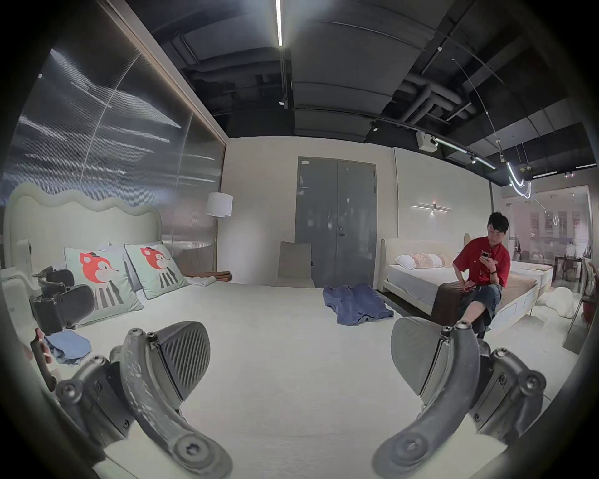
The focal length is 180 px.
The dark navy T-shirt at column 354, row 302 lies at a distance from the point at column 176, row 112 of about 8.6 feet.
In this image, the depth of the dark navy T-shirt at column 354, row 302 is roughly 3.2 feet.
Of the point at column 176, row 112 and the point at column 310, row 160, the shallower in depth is the point at column 176, row 112.
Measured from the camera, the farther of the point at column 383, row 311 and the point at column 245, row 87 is the point at column 245, row 87.
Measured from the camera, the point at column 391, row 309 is 2.8 feet away.
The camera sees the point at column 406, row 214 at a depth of 9.7 feet.
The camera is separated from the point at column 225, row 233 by 9.5 feet.
